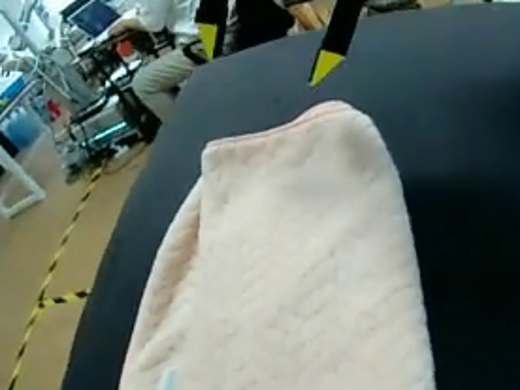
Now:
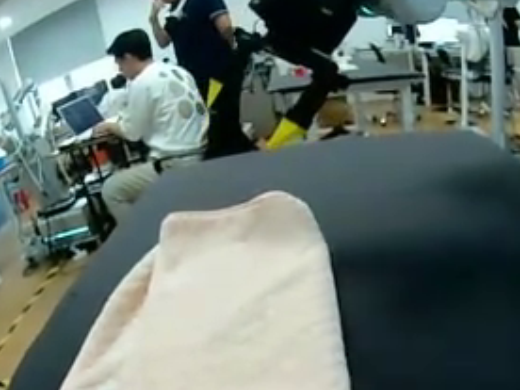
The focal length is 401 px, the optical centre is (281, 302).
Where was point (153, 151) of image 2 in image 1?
[180, 37]
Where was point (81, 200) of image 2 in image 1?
[113, 98]
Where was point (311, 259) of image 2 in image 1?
[381, 194]
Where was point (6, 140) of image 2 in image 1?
[21, 61]
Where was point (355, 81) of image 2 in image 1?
out of view
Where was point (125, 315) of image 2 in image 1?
[178, 270]
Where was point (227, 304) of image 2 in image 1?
[290, 260]
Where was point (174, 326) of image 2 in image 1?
[234, 289]
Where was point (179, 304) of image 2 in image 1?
[236, 258]
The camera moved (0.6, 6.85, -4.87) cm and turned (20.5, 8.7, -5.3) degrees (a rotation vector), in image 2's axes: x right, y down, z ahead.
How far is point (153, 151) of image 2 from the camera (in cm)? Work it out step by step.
Same point in image 1: (180, 37)
Lens distortion: too large to triangulate
Depth ≈ 170.8 cm
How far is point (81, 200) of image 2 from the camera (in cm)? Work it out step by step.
Same point in image 1: (113, 98)
Lens distortion: too large to triangulate
Depth ≈ 223.2 cm
